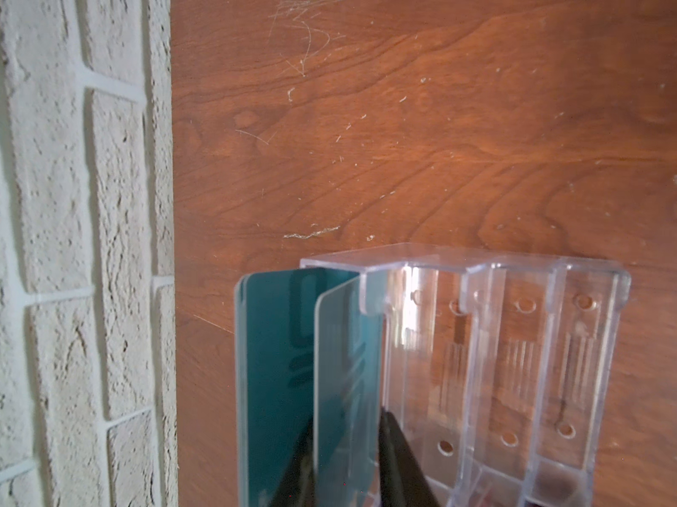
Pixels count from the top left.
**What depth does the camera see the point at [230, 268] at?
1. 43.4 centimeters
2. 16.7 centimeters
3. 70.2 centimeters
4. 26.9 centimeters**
4.

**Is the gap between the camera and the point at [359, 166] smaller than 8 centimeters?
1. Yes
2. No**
2.

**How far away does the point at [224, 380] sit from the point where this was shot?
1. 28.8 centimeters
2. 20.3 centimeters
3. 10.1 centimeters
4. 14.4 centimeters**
1.

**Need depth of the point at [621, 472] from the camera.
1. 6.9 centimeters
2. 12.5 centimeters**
2.

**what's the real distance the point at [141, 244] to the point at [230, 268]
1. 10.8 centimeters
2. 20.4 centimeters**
1.

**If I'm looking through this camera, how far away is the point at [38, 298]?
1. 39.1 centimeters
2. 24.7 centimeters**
2.

